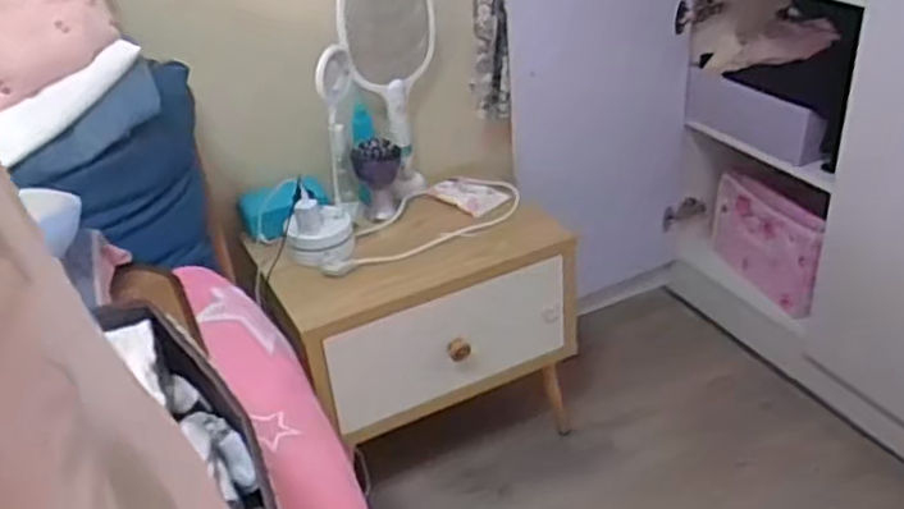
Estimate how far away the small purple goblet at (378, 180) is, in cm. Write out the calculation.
Endpoints: (361, 141), (389, 218)
True size ≈ 14.3 cm
Apparent size = sqrt((389 - 361)^2 + (218 - 141)^2) = 82 px
Focal length ≈ 820 px
Depth = focal length * true size / apparent size = 820 * 14.3 / 82 = 143.0 cm
